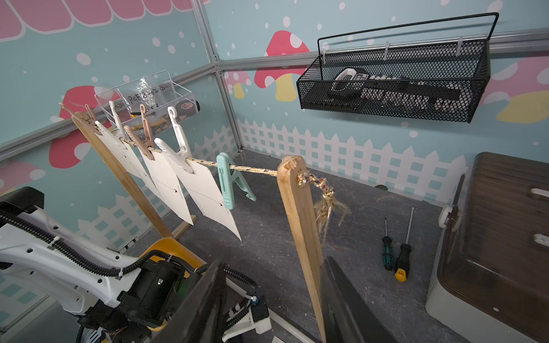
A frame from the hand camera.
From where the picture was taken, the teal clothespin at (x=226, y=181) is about 0.198 metres away.
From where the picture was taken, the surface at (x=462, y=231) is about 0.340 metres away.
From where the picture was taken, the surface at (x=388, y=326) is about 0.419 metres away.
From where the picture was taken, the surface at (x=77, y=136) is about 0.595 metres away.
